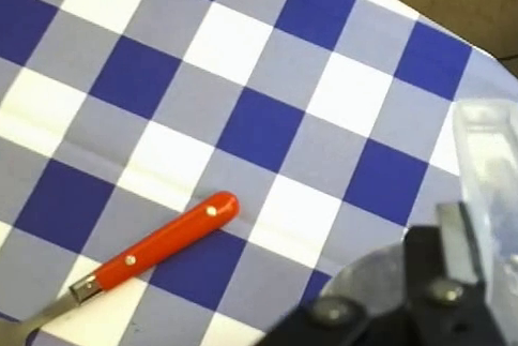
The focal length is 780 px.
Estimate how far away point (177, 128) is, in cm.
48.3
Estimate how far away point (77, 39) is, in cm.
49.4
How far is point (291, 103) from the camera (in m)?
0.50
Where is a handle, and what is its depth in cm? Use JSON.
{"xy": [209, 215], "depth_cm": 45.3}
